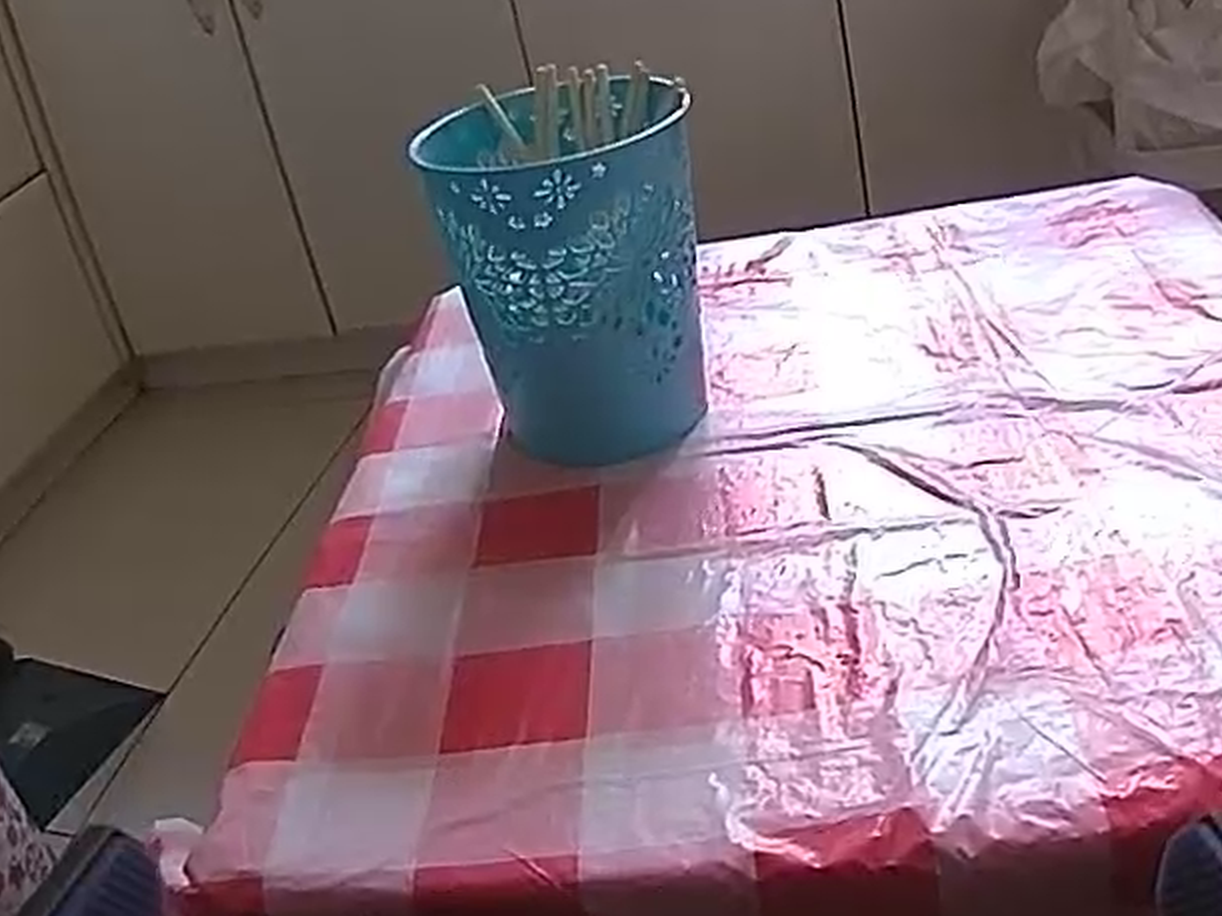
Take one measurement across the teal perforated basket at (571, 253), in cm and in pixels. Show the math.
Physical span ≈ 10.8 cm
Edge pixels: (464, 295), (694, 263)
Span in pixels = √((694 − 464)² + (295 − 263)²) = 232 px
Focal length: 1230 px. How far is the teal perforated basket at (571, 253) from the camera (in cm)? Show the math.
Distance from the camera = focal length × physical span / span in pixels = 1230 × 10.8 / 232 = 57.3 cm
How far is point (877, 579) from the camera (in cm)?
48.8
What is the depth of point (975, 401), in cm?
58.9
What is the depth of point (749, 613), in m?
0.486
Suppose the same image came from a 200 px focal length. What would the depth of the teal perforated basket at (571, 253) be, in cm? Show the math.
Distance from the camera = focal length × physical span / span in pixels = 200 × 10.8 / 232 = 9.3 cm
